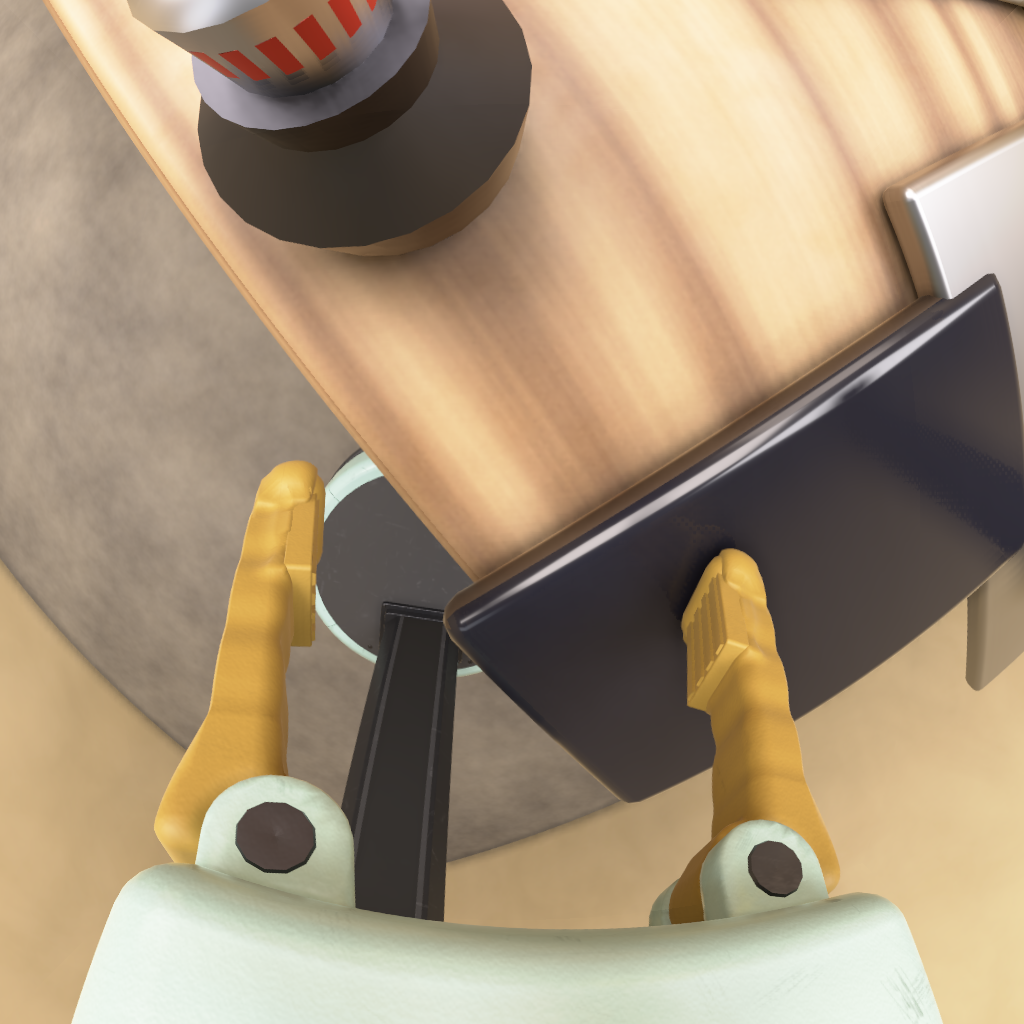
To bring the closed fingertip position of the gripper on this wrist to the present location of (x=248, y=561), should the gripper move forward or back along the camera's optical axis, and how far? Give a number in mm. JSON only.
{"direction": "back", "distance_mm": 44}

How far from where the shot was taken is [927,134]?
0.098 m

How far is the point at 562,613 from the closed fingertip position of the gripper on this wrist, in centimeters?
2.3

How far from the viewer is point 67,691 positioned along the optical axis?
0.999 m

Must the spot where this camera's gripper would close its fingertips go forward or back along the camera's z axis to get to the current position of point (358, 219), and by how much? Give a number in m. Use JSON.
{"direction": "back", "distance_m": 0.055}

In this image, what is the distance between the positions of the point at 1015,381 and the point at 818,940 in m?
0.189

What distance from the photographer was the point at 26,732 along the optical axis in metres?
0.817

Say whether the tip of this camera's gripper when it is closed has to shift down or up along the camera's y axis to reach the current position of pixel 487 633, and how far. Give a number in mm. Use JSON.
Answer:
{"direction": "down", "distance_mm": 24}

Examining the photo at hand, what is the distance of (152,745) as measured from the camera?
3.824 ft

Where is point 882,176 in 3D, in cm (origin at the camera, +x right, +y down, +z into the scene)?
(11.3, -10.3, 10.6)

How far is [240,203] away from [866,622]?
218 mm

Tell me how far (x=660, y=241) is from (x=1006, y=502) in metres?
0.167

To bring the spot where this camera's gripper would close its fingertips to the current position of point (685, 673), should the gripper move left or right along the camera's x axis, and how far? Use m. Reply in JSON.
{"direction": "right", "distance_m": 0.055}

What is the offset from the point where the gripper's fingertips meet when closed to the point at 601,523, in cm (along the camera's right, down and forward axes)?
(2.2, -0.8, 0.1)

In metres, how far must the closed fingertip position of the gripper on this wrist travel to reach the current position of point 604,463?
0.036

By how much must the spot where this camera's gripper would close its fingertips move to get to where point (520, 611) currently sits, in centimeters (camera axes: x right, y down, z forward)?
(0.1, 1.7, 0.7)

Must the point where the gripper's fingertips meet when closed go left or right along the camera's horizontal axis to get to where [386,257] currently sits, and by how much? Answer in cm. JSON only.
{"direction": "left", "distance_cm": 3.3}

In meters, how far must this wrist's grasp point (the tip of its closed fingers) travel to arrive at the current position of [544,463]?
0.026

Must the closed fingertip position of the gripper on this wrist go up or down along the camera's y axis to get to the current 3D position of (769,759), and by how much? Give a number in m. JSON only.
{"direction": "down", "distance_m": 0.032}

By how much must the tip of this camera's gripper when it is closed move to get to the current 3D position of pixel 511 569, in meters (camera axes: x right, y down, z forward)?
(-0.002, 0.005, 0.009)
